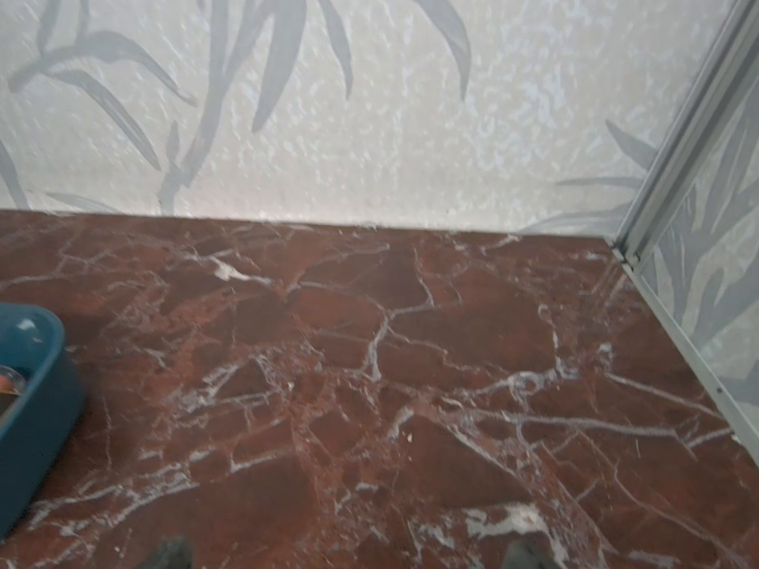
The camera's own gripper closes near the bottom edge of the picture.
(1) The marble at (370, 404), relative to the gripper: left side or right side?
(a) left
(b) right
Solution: (b)
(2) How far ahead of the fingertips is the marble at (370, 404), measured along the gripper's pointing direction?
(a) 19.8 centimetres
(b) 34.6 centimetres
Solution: (a)
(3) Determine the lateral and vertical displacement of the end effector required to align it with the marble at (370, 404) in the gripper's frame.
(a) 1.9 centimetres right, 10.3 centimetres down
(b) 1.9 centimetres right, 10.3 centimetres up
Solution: (a)
